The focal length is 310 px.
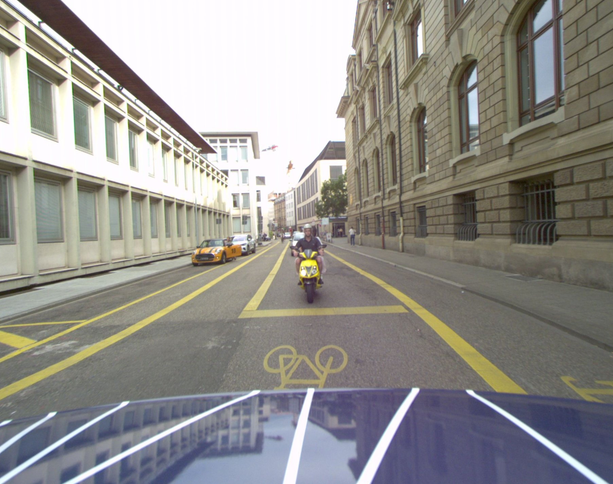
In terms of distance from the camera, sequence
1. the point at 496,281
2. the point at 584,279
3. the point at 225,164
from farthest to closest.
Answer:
1. the point at 225,164
2. the point at 496,281
3. the point at 584,279

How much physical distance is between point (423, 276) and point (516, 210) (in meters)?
3.31

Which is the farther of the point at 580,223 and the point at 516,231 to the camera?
the point at 516,231

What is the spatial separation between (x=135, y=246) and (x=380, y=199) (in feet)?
52.9

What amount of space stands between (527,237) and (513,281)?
146 cm

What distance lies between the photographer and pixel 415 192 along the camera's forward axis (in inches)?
632

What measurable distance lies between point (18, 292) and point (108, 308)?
424 cm

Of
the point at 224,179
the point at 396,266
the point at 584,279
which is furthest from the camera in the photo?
the point at 224,179

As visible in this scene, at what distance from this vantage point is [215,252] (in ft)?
54.3

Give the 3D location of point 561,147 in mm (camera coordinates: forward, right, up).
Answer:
(6972, 5902, 2186)

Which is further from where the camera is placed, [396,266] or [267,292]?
[396,266]

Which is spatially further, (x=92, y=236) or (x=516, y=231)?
(x=92, y=236)

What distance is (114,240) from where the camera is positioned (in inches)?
585

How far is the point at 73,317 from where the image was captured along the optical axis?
701 centimetres

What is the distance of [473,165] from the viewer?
1077 centimetres

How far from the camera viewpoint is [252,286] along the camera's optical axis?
9928mm

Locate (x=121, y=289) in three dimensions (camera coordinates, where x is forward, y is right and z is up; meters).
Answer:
(10.66, -6.27, -1.61)

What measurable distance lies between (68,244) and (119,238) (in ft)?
11.6

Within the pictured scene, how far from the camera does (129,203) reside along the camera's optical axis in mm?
15703

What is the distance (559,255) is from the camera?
280 inches

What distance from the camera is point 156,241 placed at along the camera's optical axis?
1915 centimetres

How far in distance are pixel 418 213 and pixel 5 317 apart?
15.8 m

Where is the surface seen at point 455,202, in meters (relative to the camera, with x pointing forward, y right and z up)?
(12.01, 5.86, 1.55)
